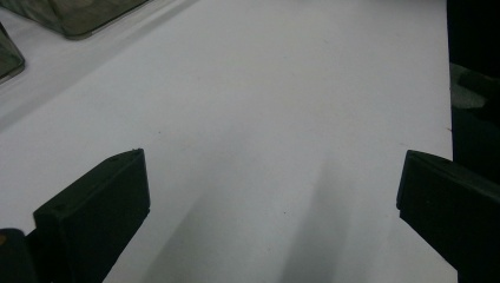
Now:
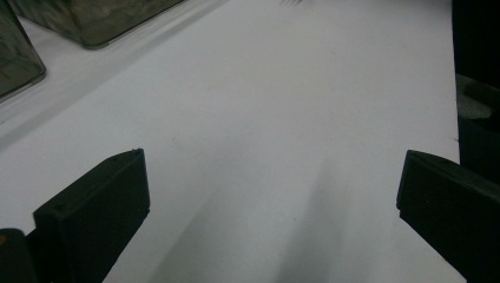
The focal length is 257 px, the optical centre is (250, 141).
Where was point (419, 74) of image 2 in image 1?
[413, 64]
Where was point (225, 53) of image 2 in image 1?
[215, 43]
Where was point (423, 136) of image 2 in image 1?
[417, 126]
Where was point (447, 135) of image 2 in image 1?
[441, 125]
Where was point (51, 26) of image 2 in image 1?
[30, 15]
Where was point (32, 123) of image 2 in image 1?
[10, 117]
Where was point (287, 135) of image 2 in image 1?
[278, 126]
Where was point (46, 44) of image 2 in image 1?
[25, 34]
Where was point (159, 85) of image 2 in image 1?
[146, 77]
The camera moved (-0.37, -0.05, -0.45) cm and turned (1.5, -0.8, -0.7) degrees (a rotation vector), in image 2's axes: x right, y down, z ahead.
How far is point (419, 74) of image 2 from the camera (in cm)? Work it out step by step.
Same point in image 1: (413, 64)
Lens distortion: small
Without the rotation = (413, 64) rotated by (-1.5, 0.8, 0.7) degrees = (418, 73)
Parallax in x = 418 − 419 = -1 px, too small to triangulate
Estimated depth ≈ 22.9 cm
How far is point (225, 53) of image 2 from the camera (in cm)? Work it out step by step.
Same point in image 1: (215, 43)
Lens distortion: small
Without the rotation = (215, 43) rotated by (-1.5, 0.8, 0.7) degrees = (220, 50)
Parallax in x = 220 − 225 = -5 px, too small to triangulate
Estimated depth ≈ 21.1 cm
